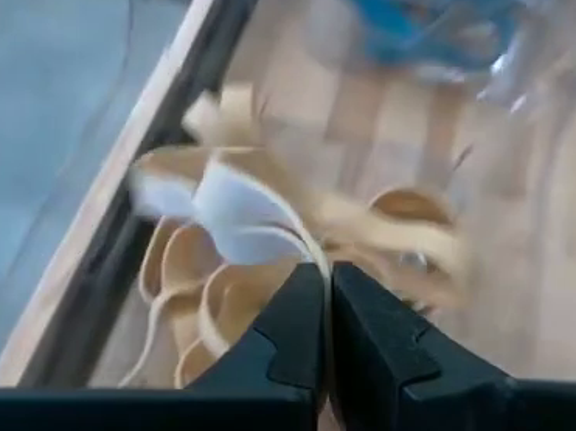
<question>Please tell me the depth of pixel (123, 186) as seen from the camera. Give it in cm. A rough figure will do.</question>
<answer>approximately 25 cm</answer>
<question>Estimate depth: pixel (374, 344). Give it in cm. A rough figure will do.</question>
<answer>approximately 7 cm</answer>
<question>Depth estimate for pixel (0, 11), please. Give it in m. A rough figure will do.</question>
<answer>approximately 1.52 m</answer>
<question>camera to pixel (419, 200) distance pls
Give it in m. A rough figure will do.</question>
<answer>approximately 0.23 m</answer>
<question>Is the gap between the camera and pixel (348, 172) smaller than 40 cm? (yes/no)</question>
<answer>yes</answer>
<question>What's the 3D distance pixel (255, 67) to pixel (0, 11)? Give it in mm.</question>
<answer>approximately 1596 mm</answer>
